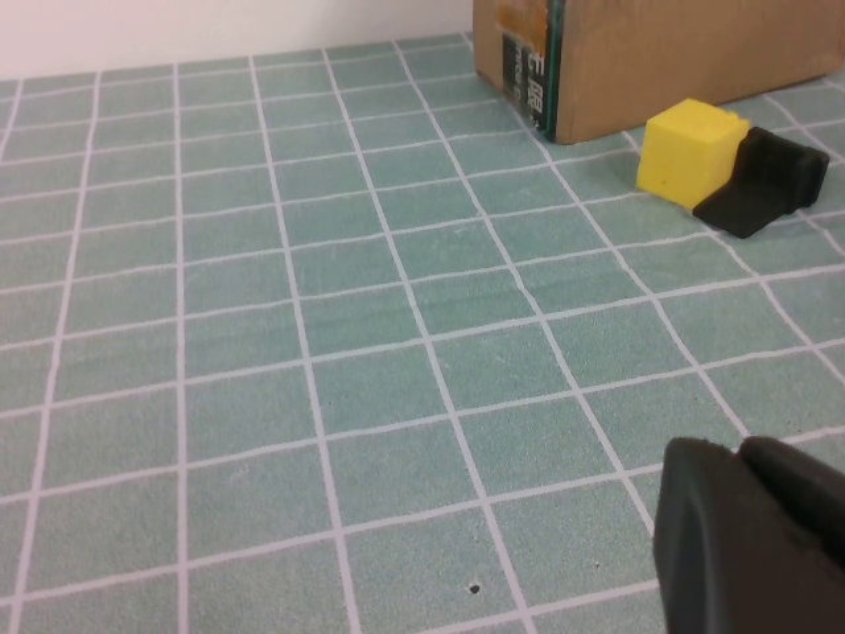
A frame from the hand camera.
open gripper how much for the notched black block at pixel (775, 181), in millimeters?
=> 50 millimeters, roughly.
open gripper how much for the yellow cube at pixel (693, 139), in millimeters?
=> 44 millimeters, roughly.
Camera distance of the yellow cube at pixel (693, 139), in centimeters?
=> About 38.0 centimeters from the camera.
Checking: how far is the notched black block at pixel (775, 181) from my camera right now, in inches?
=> Depth: 15.1 inches.
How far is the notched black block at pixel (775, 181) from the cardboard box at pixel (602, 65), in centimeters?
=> Just about 11.2 centimeters.
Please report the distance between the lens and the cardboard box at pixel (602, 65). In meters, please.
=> Estimated at 0.431 meters.
